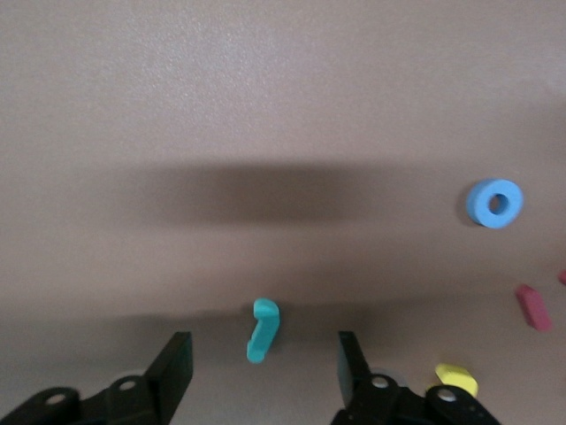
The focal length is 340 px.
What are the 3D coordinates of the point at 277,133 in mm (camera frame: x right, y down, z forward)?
(-4, -39, 162)

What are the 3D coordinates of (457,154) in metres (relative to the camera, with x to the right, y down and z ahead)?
(0.086, -0.031, 0.171)

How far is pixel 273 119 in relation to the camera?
0.160 meters

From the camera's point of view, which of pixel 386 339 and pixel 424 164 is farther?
pixel 386 339

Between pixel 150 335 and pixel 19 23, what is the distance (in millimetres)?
154

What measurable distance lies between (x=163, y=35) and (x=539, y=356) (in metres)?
0.271

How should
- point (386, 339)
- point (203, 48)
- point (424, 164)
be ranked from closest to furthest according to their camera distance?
point (203, 48), point (424, 164), point (386, 339)

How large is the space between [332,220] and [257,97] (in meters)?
0.070

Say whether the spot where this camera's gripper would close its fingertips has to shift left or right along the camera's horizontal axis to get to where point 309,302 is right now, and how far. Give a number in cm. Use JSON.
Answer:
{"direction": "right", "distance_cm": 2.3}

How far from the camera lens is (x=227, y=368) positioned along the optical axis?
0.628ft

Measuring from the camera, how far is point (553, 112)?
17.0 cm

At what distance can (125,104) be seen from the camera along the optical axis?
0.153m

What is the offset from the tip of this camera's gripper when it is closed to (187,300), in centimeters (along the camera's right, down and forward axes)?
(-4.1, -1.8, 1.5)

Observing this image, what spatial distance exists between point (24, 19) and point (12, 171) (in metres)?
0.065

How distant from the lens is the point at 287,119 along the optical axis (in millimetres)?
161

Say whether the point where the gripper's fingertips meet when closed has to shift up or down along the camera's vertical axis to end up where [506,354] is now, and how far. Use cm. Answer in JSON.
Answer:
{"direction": "down", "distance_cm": 2.1}

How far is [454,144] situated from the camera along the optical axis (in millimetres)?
170

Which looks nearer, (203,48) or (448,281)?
(203,48)

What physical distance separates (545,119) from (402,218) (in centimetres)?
8.6

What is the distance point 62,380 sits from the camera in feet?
0.606

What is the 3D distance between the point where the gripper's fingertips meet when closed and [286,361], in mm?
37

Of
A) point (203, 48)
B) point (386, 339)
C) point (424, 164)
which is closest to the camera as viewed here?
point (203, 48)

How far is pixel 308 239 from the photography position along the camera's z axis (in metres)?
0.176

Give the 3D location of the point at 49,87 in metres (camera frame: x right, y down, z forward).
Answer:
(-0.104, -0.056, 0.149)

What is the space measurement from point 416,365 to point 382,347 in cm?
2.5

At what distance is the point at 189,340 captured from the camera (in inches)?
6.19

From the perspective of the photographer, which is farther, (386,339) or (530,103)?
(386,339)
